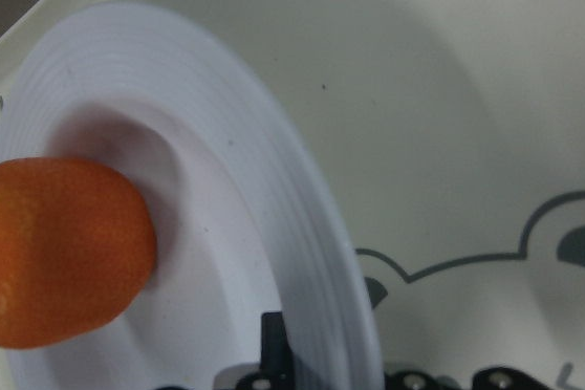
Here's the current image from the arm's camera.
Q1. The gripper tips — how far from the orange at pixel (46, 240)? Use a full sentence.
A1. The straight-line distance between the gripper tips and the orange at pixel (46, 240) is 90 millimetres.

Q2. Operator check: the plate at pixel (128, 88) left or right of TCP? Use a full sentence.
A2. In this image, the plate at pixel (128, 88) sits on the gripper's left.

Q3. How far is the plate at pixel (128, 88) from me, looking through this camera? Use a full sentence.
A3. The plate at pixel (128, 88) lies at roughly 149 millimetres from the camera.

